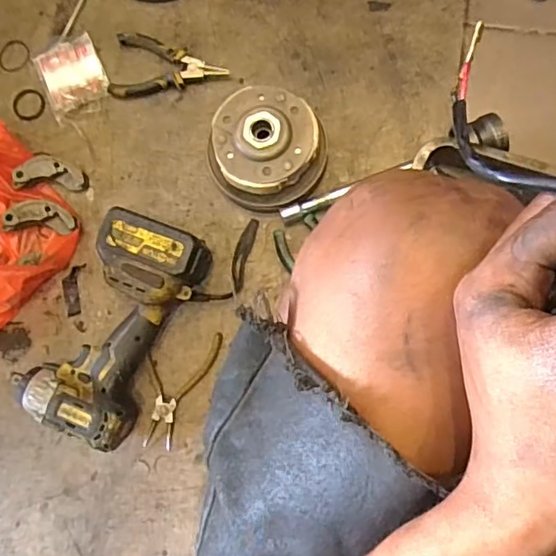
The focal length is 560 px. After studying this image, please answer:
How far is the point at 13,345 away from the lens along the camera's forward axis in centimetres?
69.7

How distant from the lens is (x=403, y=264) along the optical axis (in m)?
0.25

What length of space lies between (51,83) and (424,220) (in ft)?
2.13

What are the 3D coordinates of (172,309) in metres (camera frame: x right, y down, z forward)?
(-0.129, 0.038, 0.681)

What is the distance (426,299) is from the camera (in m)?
0.24

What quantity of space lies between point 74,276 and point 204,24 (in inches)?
14.80

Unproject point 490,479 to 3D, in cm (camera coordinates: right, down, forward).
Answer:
(7.6, 7.2, 20.0)

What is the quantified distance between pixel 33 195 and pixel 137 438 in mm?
338

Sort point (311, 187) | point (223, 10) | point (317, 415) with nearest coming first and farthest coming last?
point (317, 415) → point (311, 187) → point (223, 10)

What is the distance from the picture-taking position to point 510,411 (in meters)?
0.19

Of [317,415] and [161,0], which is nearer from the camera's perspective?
[317,415]

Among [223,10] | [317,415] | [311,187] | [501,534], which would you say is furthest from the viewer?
[223,10]

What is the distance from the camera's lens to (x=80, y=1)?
2.508 feet

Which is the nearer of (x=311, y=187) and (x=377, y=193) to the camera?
(x=377, y=193)

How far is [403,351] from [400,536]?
75 mm

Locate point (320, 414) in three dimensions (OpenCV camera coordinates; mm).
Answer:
(20, 64, 262)

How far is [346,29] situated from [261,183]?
264mm

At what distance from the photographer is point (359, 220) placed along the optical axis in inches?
10.44

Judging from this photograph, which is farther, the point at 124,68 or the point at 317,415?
the point at 124,68

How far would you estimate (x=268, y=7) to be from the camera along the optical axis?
0.75 meters

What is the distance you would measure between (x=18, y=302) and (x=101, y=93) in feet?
0.96

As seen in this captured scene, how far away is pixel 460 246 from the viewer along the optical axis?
0.801 feet

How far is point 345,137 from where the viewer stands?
0.70 m
